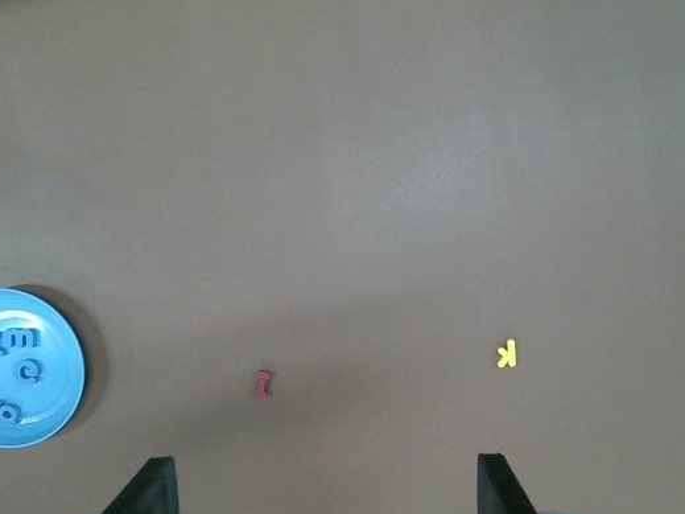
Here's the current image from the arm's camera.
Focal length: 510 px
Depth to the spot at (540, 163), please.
584 mm
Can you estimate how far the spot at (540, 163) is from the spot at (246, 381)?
435 mm
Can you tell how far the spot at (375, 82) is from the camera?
594 mm
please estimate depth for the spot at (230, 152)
612 mm
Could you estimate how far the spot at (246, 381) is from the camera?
625 mm
